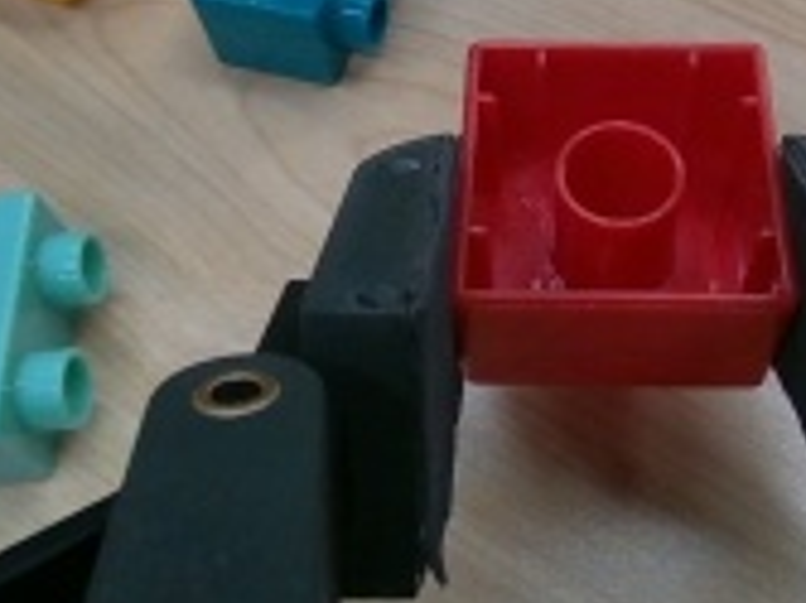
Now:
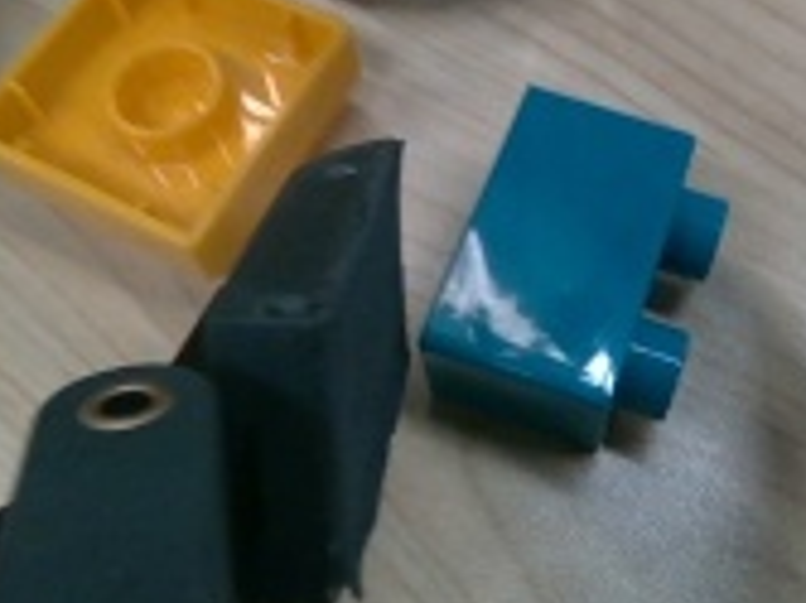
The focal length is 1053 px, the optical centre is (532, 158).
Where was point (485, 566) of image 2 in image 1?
[250, 158]
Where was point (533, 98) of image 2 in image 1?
out of view
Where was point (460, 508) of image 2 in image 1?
[236, 128]
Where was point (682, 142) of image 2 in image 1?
out of view
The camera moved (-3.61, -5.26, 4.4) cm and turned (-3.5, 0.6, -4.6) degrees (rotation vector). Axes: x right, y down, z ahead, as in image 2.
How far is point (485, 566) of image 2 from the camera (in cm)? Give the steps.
Same point in image 1: (250, 158)
Lens distortion: small
Corrected for the turn = (250, 158) rotated by (3.5, -0.6, 4.6) degrees = (241, 70)
Shift in y = 70 - 566 = -496 px
Pixels from centre = 70 - 158 = -88 px
Depth = (focal length · move down - pixels from centre · move ahead) / shift = (1053 · (-5.26) - (-88) · 4.4) / (-496) = (-5538.78 - (-387.2)) / (-496) = -5151.58 / (-496) = 10.4 cm
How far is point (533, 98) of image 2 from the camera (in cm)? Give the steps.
Same point in image 1: out of view, so can't triangulate
Depth ≈ 11.3 cm
